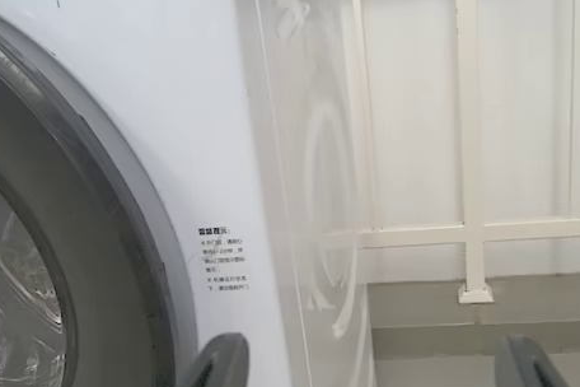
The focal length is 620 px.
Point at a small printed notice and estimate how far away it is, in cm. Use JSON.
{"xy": [225, 266], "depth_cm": 42.7}
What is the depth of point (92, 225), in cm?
38.9
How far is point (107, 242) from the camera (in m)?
0.389
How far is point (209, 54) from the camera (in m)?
0.385
